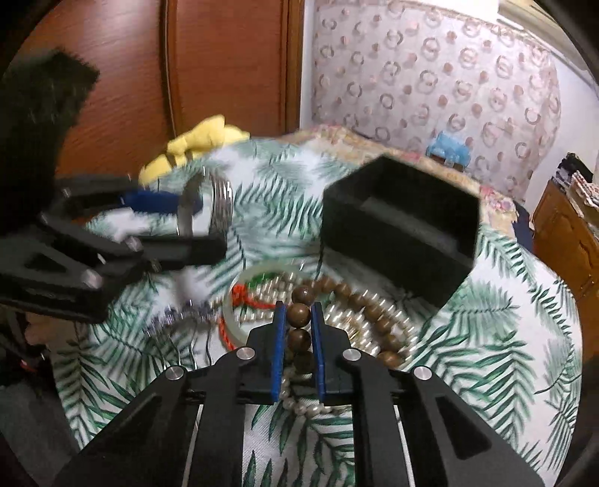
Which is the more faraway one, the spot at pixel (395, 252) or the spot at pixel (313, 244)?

the spot at pixel (313, 244)

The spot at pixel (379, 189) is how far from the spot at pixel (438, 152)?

179.3 cm

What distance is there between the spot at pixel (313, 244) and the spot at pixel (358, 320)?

8.9 cm

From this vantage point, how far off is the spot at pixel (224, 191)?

11.5 cm

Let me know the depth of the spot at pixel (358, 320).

14.9 cm

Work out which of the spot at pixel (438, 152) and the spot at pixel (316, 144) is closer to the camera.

the spot at pixel (316, 144)

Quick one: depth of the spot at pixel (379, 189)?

25.9 cm

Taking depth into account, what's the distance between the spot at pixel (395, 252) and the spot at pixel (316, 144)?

112.7 cm

